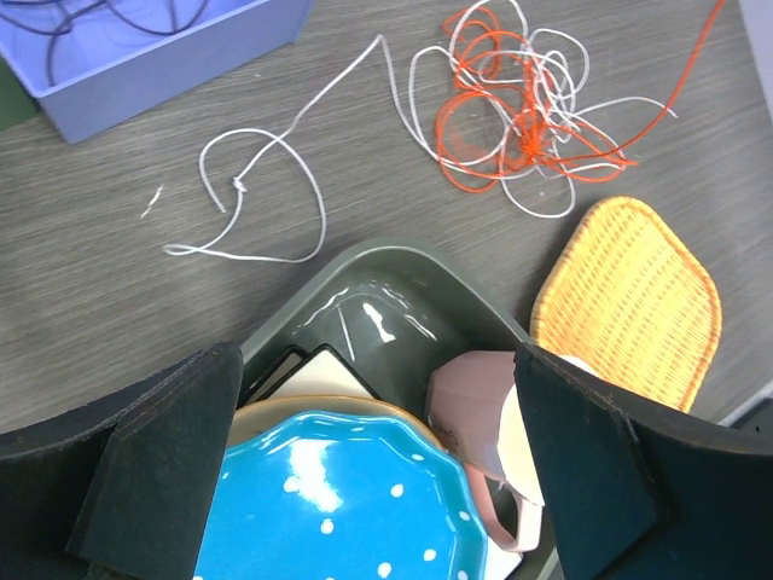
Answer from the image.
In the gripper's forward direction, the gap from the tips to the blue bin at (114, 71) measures 15.0 centimetres.
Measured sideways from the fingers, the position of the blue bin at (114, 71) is 12.9 centimetres to the left.
